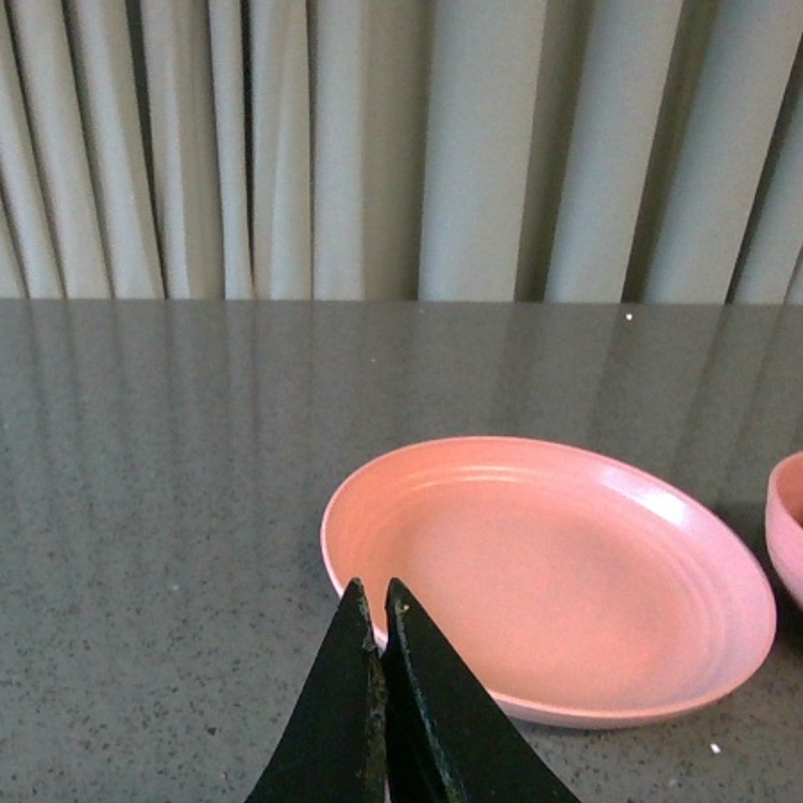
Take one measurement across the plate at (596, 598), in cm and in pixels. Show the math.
Actual size: about 19.1 cm
Opposite edges: (355, 472), (742, 682)
Size in the image = sqrt((742 - 355)^2 + (682 - 472)^2) = 440 px
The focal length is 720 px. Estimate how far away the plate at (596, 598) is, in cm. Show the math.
Depth = focal length * actual size / size in the image = 720 * 19.1 / 440 = 31.3 cm
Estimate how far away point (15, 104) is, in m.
0.624
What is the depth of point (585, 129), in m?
0.643
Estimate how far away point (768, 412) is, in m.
0.514
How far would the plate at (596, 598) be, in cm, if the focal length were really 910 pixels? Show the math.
Depth = focal length * actual size / size in the image = 910 * 19.1 / 440 = 39.5 cm
